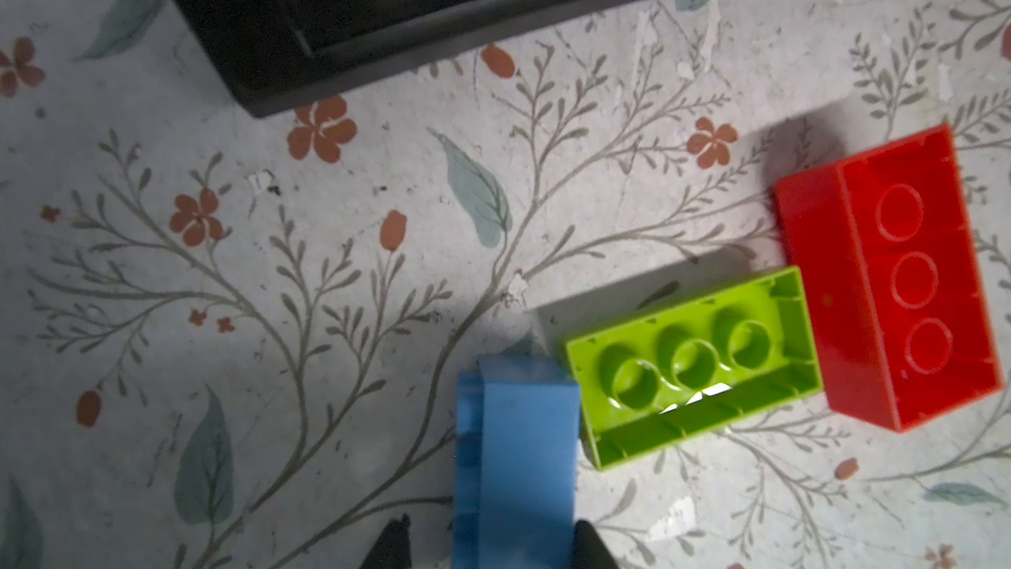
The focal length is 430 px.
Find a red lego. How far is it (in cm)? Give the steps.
Pixel: (873, 213)
Opposite edges: (860, 154), (926, 420)
Span in the image = sqrt((926 - 860)^2 + (420 - 154)^2) = 274 px
Actual span: about 6.3 cm
Distance from the camera = focal length * actual span / span in the image = 430 * 6.3 / 274 = 9.9 cm
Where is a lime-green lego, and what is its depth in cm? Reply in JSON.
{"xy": [688, 368], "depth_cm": 11.3}
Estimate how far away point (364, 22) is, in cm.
7.7
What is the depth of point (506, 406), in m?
0.084
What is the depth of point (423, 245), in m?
0.112
